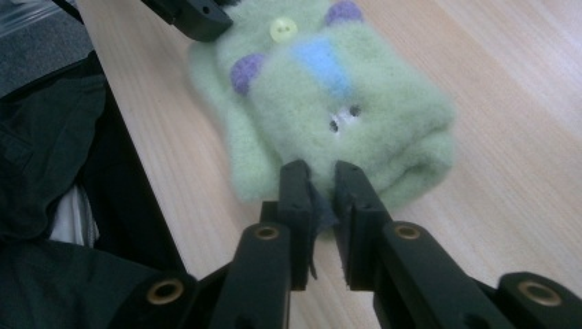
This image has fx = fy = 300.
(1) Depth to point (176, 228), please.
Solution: 13.9 centimeters
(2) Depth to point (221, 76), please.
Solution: 13.1 centimeters
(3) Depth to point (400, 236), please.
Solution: 6.5 centimeters
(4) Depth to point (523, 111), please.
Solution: 15.0 centimeters
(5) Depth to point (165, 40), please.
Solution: 17.7 centimeters
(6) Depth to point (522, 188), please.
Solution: 13.7 centimeters
